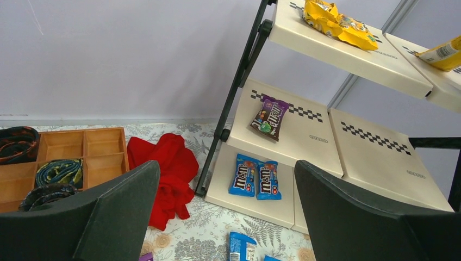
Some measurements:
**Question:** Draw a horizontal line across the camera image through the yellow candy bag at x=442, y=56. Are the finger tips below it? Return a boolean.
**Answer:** True.

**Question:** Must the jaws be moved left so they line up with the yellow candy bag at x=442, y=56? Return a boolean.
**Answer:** False

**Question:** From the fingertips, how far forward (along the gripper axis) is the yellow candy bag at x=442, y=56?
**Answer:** Looks like 0.262m.

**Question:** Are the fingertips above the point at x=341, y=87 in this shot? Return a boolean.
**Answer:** False.

